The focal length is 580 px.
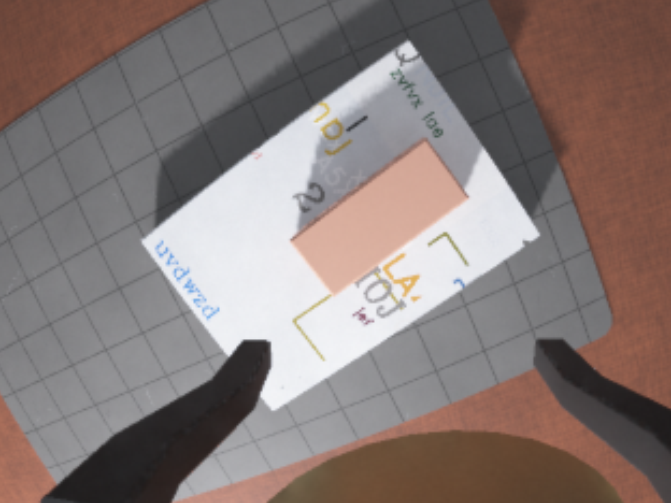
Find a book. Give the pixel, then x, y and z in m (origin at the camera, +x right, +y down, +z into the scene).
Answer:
(302,179), at (-0.017, -0.037, 0.295)

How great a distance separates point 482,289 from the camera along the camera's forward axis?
0.319 metres

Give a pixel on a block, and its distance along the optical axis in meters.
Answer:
(379,218), 0.273 meters

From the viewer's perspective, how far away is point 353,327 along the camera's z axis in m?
0.309

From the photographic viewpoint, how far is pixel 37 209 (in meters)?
0.331

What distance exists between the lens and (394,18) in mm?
293

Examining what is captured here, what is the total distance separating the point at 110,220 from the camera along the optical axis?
1.077 ft
